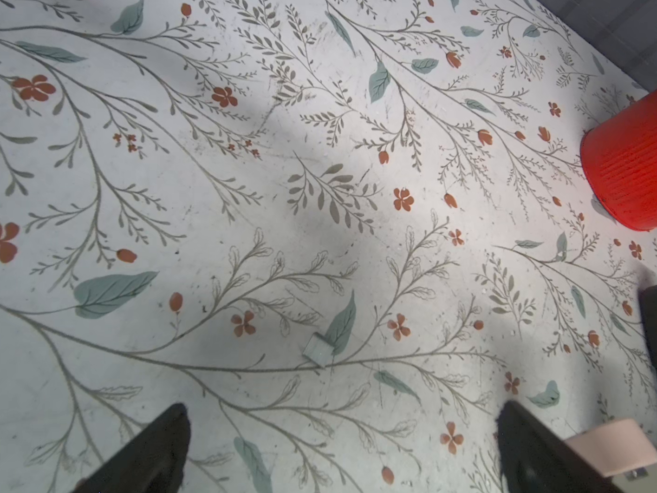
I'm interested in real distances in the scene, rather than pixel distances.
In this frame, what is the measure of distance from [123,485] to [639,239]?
0.39 metres

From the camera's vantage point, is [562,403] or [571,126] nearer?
[562,403]

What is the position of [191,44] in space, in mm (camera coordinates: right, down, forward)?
(-85, -118, 197)

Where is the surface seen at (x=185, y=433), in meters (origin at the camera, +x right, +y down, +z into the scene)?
(-0.042, 0.052, 0.096)

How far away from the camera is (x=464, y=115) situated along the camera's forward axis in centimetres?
25.3

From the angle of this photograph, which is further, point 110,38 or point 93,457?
point 110,38

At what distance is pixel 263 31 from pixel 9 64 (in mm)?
137

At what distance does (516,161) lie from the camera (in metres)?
0.26

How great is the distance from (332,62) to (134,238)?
17.1 cm

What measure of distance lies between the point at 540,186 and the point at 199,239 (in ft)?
0.87

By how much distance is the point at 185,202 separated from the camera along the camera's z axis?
0.17 metres

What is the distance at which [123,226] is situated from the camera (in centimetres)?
15.7

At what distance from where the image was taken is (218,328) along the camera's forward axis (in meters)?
0.16

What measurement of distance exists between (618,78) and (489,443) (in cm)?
42.5

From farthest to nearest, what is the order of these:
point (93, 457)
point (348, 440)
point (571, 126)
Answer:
point (571, 126) > point (348, 440) > point (93, 457)

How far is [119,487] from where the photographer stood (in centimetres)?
6.9

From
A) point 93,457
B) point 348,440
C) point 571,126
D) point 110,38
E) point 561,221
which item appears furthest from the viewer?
point 571,126

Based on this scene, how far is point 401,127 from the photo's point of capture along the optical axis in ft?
0.75

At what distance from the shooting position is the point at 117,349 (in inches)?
5.62

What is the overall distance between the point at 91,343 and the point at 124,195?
2.62 inches

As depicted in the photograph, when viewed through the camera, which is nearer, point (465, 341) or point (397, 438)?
point (397, 438)

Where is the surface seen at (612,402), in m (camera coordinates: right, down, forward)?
(0.201, 0.103, 0.212)

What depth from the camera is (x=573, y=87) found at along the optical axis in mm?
316
